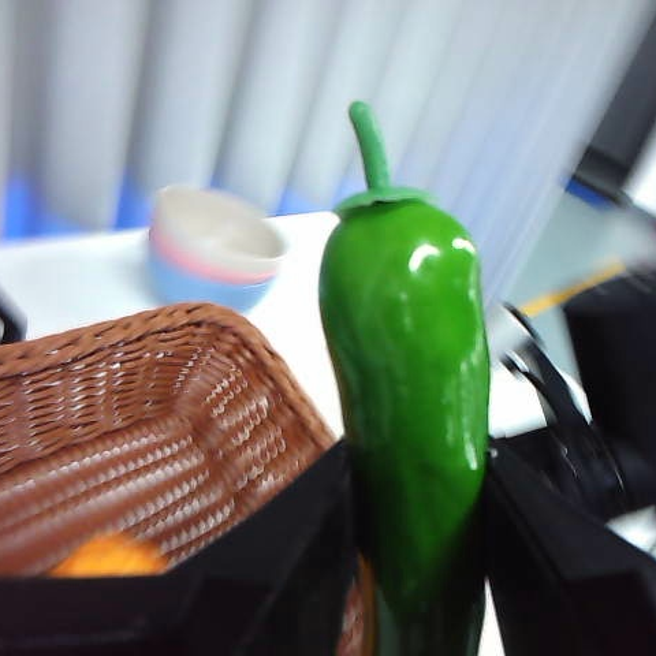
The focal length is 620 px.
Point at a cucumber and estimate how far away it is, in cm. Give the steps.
Pixel: (403, 410)
Opposite edges: (337, 386), (490, 370)
Span in pixels = √((490 - 337)² + (386 - 370)²) = 154 px
Physical span ≈ 2.6 cm
Depth = focal length × physical span / span in pixels = 620 × 2.6 / 154 = 10.5 cm
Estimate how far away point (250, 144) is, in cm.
85.7
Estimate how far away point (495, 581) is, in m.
0.106
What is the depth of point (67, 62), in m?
0.634
